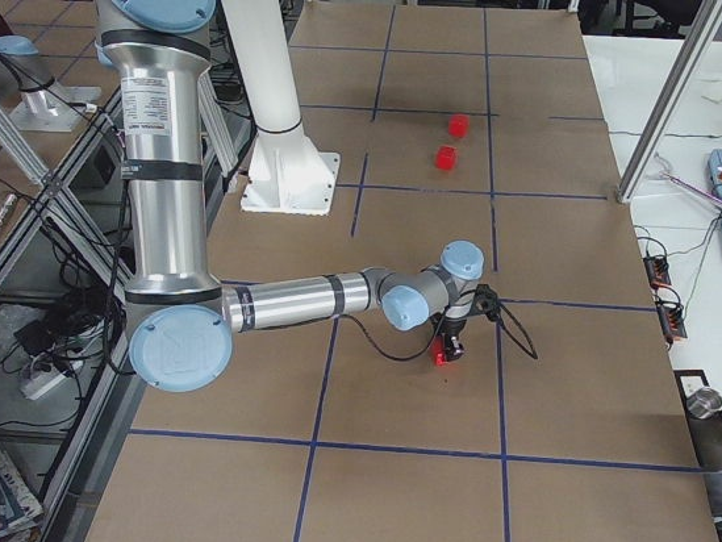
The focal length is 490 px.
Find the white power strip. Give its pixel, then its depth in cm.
(42, 376), 189.0 cm
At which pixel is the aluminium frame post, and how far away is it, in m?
(706, 20), 1.019 m
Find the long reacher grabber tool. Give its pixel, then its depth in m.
(696, 190), 1.617 m
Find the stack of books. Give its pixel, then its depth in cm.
(21, 517), 154.7 cm
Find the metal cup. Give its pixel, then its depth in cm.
(702, 403), 108.5 cm
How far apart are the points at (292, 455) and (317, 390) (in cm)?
15.3
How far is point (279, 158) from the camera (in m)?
1.339
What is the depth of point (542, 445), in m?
1.023
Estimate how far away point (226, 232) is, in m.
1.367
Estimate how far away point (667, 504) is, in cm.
95.3
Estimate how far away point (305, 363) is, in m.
1.131
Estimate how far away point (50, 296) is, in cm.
212.8
